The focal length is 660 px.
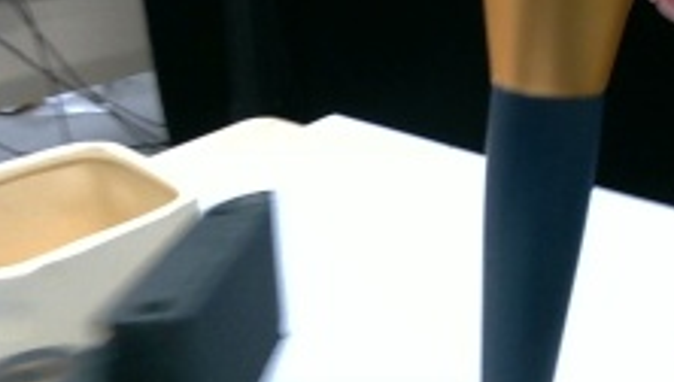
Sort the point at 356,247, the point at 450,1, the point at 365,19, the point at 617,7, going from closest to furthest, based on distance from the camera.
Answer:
1. the point at 617,7
2. the point at 356,247
3. the point at 450,1
4. the point at 365,19

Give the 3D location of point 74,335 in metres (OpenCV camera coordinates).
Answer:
(-0.083, 0.047, 0.229)

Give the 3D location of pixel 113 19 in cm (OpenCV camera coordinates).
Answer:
(-53.1, -41.7, 170.1)

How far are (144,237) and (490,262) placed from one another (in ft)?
0.519

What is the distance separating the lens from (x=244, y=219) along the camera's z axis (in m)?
0.091

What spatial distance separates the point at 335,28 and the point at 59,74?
0.698 metres

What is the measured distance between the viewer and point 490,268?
107 mm

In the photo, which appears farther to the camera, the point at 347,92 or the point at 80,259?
the point at 347,92

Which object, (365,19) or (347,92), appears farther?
(347,92)

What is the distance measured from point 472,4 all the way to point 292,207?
766 millimetres

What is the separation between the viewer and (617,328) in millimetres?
336

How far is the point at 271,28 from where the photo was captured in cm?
139.2

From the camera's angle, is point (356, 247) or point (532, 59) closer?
point (532, 59)

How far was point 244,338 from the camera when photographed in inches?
3.25

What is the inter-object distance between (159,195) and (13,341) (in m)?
0.075

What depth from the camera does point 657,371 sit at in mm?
305

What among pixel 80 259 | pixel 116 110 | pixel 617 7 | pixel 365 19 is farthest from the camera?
pixel 116 110

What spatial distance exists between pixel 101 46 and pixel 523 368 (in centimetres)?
174.1

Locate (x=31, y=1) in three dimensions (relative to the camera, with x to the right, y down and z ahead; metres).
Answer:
(-0.655, -0.415, 1.555)

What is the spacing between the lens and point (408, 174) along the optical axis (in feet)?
1.684

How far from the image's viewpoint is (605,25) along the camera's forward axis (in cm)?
8.4

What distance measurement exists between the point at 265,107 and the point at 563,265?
138.5 cm

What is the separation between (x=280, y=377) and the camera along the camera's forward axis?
0.323 metres
